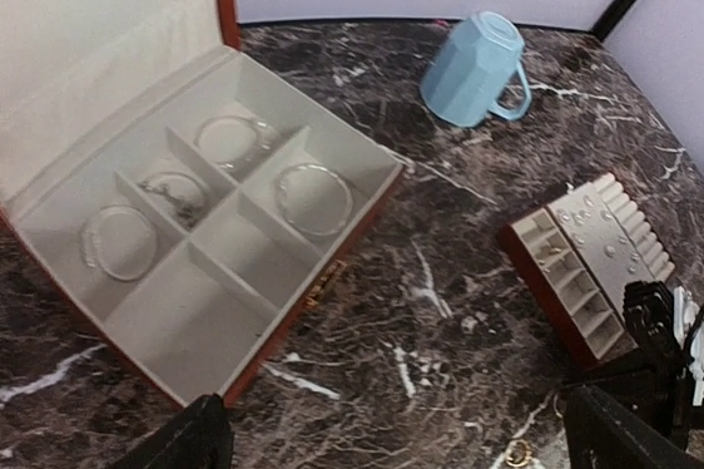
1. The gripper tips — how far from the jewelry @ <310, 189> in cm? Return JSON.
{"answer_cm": 27.0}
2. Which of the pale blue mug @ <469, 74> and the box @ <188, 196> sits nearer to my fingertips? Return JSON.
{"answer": "box"}
